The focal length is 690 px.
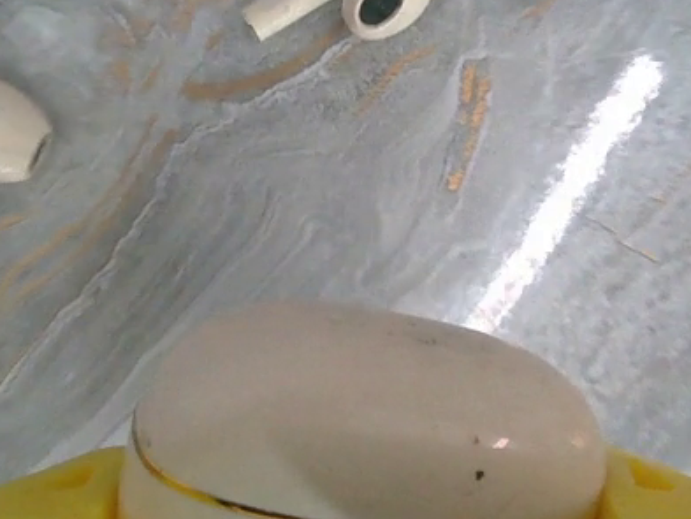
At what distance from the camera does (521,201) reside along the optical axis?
0.425ft

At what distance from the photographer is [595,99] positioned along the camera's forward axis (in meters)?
0.127

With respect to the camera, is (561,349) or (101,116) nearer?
(101,116)

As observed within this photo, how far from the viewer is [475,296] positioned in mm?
132

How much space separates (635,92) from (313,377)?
9.5 centimetres

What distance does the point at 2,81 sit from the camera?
0.105m

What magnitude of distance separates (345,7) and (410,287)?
52 mm

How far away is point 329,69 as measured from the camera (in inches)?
4.66

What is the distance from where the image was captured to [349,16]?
105 mm

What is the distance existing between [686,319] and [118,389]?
11.2 centimetres

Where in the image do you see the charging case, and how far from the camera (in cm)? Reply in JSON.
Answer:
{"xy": [368, 451], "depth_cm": 6.6}

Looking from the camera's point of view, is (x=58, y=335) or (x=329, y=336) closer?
(x=329, y=336)

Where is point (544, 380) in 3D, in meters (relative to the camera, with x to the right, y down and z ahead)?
(0.021, 0.013, 0.074)

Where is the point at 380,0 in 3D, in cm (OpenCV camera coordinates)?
(0.5, -3.9, 10.3)

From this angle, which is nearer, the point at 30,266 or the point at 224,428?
the point at 224,428

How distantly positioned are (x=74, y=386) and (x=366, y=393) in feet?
0.252

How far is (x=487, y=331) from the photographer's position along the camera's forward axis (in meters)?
0.135

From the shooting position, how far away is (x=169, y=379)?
69mm
